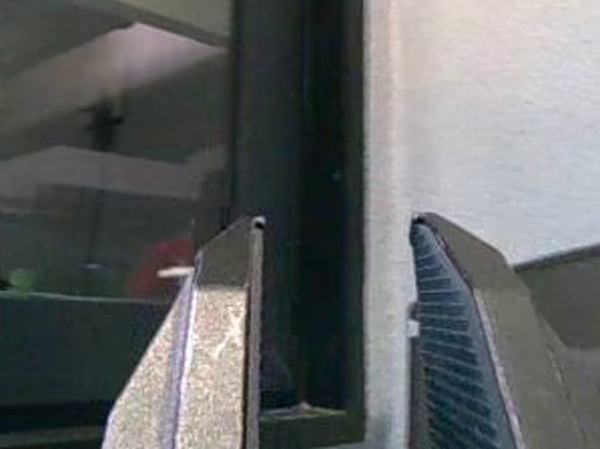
Operator: Please determine how far apart point column 139, row 435 and point column 348, row 303 are. Give it in cm.
Robot: approx. 58.0 centimeters
Operator: Which is closer to where the photo was taken from, point column 9, row 413 or point column 113, row 429?
Robot: point column 113, row 429
Operator: What depth does the camera see point column 135, row 391 at? Give it in cm.
Robot: approx. 8.0 centimeters
Operator: Camera distance of point column 334, row 275? Give it in cm.
Robot: approx. 65.1 centimeters
Operator: Give the depth of point column 139, row 435 relative to the camera. Give it in cm.
Robot: approx. 7.5 centimeters
Operator: What is the depth value of point column 283, row 81? Give it in cm.
Robot: approx. 66.1 centimeters
